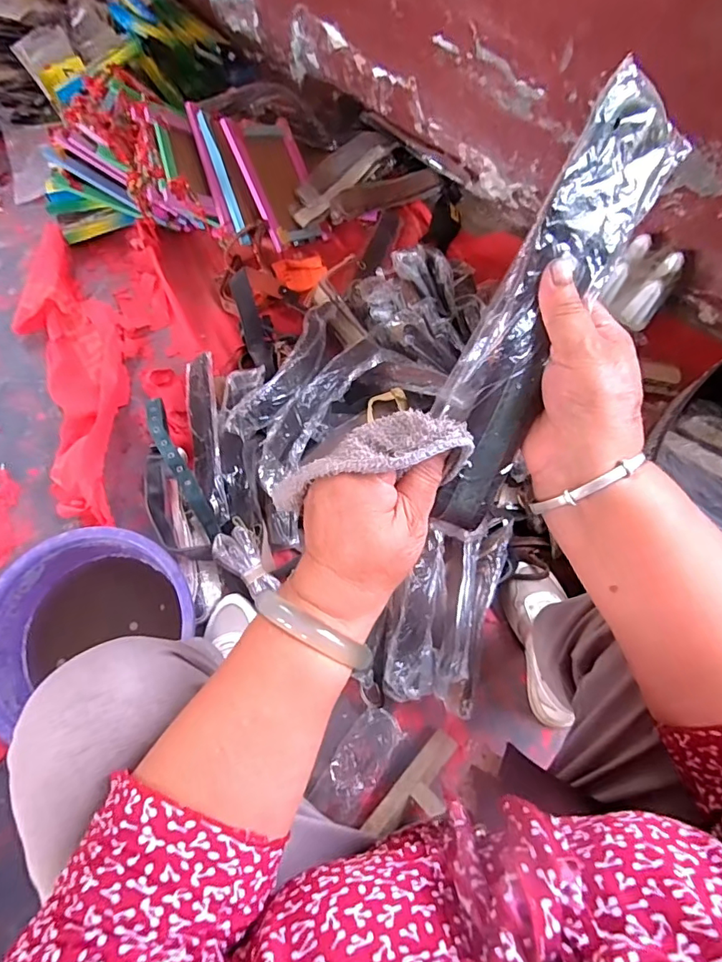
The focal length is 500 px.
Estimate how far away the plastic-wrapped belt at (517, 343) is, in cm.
28.1
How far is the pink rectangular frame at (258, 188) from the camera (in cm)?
92.6
